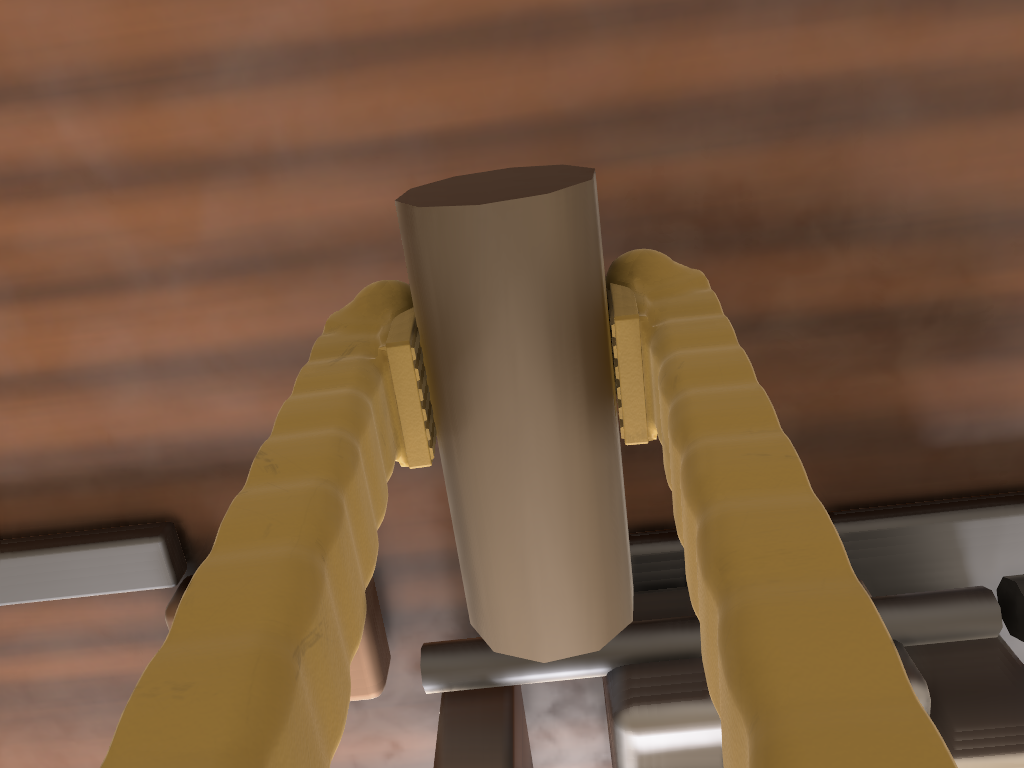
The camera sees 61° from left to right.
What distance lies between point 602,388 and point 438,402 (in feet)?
0.133

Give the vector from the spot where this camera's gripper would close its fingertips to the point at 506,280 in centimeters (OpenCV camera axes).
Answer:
(-0.4, -1.2, -4.5)

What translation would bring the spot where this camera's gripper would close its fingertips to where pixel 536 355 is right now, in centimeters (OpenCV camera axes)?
(0.3, 0.4, -3.8)

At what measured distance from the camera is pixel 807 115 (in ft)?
1.193

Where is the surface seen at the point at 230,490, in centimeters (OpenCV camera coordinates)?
(-14.0, 5.3, 43.2)

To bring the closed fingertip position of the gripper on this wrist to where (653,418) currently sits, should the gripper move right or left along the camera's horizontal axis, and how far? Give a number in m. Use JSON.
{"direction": "right", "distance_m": 0.030}

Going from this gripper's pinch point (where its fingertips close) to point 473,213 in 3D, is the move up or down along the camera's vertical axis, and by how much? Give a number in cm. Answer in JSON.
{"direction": "up", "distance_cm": 2.5}

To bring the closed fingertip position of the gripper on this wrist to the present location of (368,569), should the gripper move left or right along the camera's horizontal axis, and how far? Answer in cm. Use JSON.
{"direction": "left", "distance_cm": 2.8}

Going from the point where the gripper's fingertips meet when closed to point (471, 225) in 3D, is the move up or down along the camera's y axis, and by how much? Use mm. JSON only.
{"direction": "up", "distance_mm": 23}

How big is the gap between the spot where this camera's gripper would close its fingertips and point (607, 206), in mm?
164

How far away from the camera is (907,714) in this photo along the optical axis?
0.269 ft

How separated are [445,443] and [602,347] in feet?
0.153

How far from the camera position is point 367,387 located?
0.186 m

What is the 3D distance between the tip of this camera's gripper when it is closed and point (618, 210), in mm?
165

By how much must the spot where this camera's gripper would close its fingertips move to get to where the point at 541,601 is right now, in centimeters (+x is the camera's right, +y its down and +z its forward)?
(0.5, 6.6, -1.4)

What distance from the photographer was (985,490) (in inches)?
16.94

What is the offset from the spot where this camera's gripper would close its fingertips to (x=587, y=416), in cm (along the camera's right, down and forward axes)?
(1.6, 1.8, -2.7)

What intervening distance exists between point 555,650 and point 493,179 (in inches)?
4.76

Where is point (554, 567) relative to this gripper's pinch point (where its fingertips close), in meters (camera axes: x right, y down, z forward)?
(0.008, 0.056, -0.017)

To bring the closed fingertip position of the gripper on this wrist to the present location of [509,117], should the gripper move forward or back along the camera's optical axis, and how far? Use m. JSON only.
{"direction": "forward", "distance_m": 0.131}
